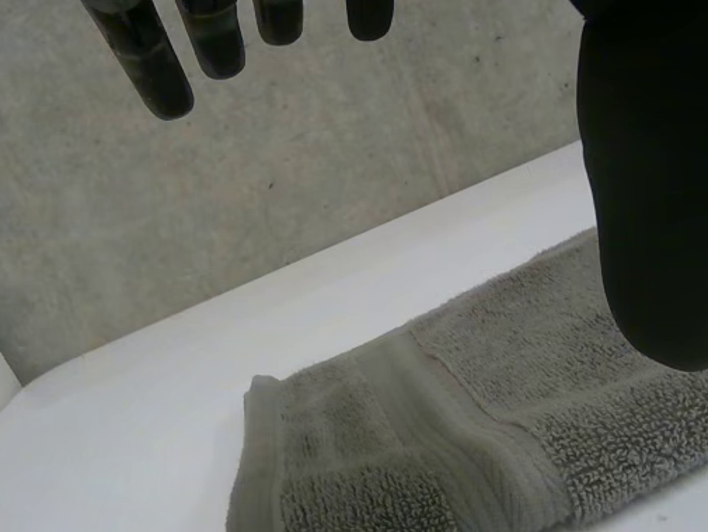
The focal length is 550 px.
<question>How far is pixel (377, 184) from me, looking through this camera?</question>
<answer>Approximately 28.0 inches.</answer>
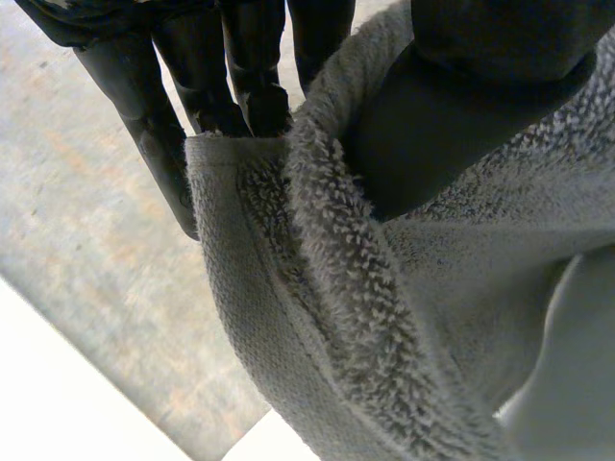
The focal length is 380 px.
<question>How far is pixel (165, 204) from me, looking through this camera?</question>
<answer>Approximately 27.6 inches.</answer>
